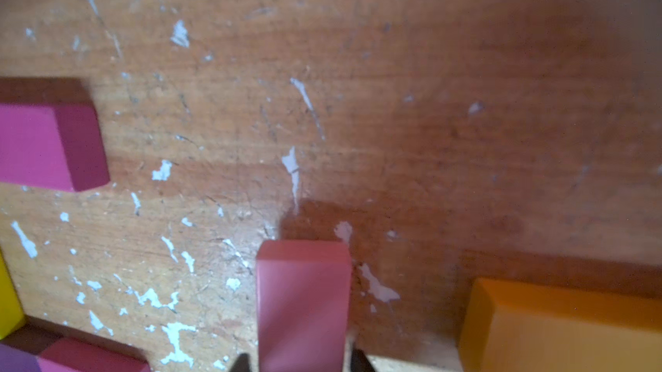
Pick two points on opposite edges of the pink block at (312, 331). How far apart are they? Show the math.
True size ≈ 2.7 cm
Edges: (258, 331), (345, 332)
Apparent size = √((345 - 258)² + (332 - 331)²) = 87 px
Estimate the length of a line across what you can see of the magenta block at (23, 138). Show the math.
True size ≈ 3.0 cm
Edges: (23, 184), (24, 105)
Apparent size = √((24 - 23)² + (184 - 105)²) = 79 px
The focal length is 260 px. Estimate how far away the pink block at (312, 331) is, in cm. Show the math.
Depth = focal length × true size / apparent size = 260 × 2.7 / 87 = 8.1 cm
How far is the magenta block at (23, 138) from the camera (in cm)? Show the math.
Depth = focal length × true size / apparent size = 260 × 3.0 / 79 = 9.9 cm
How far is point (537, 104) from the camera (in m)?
0.07
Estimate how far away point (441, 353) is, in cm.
9.8
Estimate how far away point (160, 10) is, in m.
0.09
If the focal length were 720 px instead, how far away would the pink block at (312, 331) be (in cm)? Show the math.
Depth = focal length × true size / apparent size = 720 × 2.7 / 87 = 22.3 cm
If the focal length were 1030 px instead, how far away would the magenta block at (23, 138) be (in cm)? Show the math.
Depth = focal length × true size / apparent size = 1030 × 3.0 / 79 = 39.1 cm
